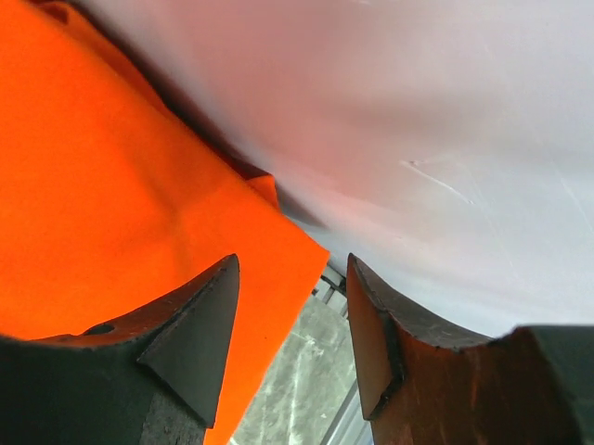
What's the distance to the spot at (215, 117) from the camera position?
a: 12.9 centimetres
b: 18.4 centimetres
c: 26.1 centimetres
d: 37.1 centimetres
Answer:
b
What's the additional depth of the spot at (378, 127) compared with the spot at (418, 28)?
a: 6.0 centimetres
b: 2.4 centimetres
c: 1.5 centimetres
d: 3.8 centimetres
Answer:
d
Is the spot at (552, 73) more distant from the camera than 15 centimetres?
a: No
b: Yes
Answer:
a
